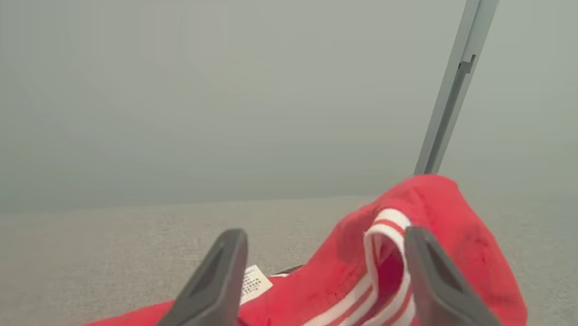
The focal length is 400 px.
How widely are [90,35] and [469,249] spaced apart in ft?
1.68

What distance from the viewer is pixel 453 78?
69.4cm

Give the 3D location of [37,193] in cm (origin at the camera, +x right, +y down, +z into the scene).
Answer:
(-35.1, 4.3, 59.3)

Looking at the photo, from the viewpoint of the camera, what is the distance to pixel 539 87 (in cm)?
75.2

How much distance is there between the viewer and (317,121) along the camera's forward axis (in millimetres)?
668

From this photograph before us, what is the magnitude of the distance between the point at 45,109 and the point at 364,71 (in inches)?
17.76

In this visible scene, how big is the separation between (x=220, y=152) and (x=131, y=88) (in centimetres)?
15.4

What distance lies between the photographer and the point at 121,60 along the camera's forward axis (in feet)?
1.79

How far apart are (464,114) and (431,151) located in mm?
91

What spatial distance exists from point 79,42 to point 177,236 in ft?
1.06

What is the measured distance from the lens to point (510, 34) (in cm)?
68.4

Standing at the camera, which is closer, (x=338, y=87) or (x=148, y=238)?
(x=148, y=238)

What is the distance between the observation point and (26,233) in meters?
0.33

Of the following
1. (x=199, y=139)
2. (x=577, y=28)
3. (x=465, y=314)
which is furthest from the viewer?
(x=577, y=28)

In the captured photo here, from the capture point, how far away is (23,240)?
314 millimetres

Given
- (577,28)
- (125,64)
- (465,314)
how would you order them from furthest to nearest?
(577,28)
(125,64)
(465,314)

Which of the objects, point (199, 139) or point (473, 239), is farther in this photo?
point (199, 139)

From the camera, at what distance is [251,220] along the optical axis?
1.228ft

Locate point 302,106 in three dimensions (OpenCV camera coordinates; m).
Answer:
(0.022, -0.089, 0.648)

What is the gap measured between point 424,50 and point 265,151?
312 millimetres

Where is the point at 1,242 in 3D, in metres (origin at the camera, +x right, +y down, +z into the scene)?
(-0.211, 0.059, 0.310)

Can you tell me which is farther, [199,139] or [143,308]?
[199,139]

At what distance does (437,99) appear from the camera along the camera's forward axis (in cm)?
71.2
